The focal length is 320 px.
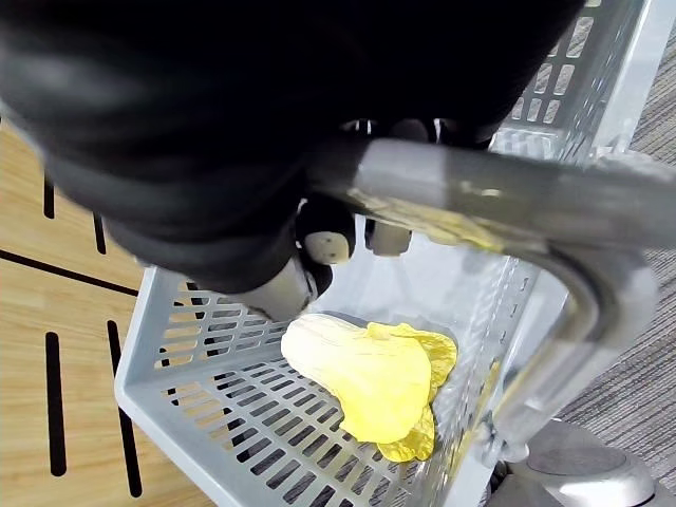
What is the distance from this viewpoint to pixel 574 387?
0.270 feet

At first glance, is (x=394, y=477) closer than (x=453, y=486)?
No

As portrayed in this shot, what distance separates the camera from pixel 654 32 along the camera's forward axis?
10.8 cm

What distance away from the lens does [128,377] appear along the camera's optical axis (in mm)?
266

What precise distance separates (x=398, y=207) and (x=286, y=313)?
59mm

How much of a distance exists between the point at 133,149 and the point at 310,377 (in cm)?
30.1

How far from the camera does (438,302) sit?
1.086ft

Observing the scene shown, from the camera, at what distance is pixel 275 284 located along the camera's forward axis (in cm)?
8.8

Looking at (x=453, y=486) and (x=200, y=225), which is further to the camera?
(x=453, y=486)

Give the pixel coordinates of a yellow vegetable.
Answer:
[370, 386]

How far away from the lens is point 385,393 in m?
0.285

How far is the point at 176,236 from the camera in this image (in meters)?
0.062

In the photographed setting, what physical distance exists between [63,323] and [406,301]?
21.15 inches

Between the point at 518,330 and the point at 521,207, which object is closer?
the point at 521,207

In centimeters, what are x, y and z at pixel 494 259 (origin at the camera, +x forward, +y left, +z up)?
(32.7, -16.8, 0.5)

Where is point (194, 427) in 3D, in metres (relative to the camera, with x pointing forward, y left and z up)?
(0.255, 0.108, -0.131)

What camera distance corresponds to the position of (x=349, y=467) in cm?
25.7

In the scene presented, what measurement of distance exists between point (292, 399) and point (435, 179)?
29.6 cm
